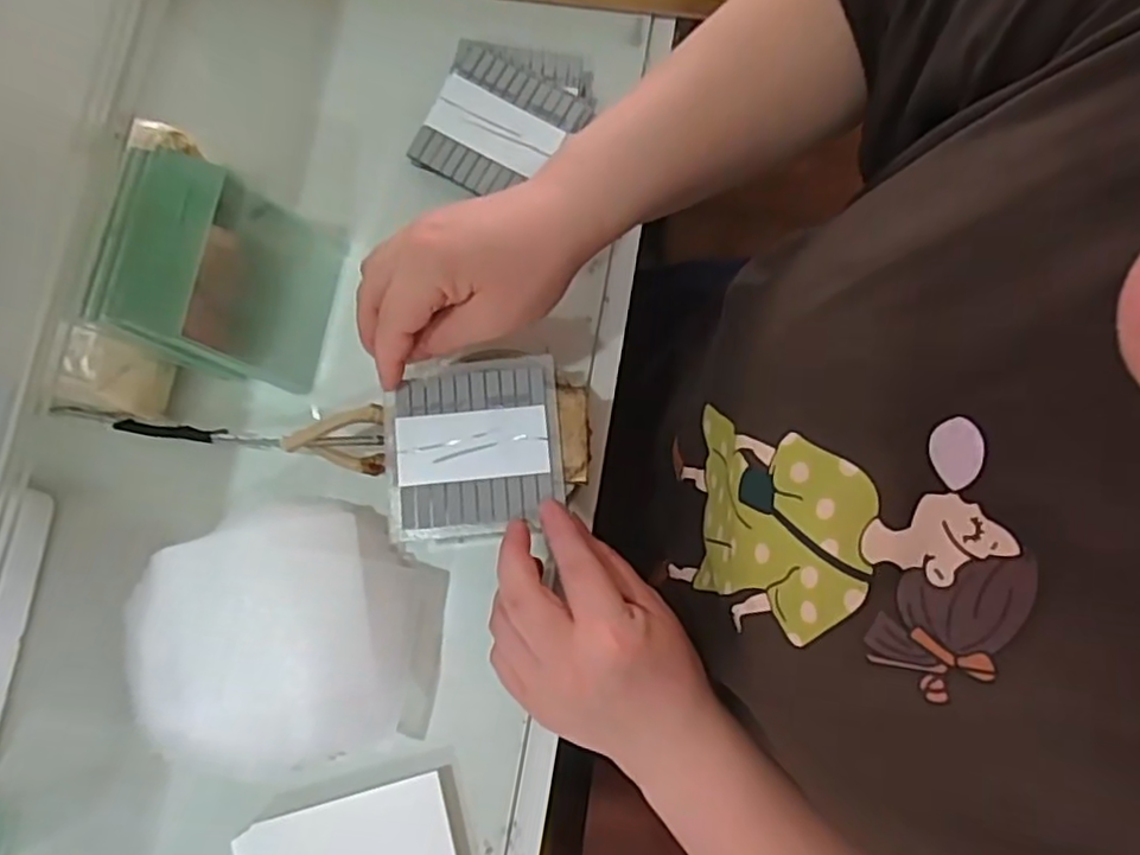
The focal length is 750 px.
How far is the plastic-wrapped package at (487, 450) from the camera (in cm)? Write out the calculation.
Opposite edges: (475, 360), (475, 539)
Actual size ≈ 9.2 cm
Apparent size = 539 - 360 = 179 px
Distance = focal length × actual size / apparent size = 750 × 9.2 / 179 = 38.5 cm
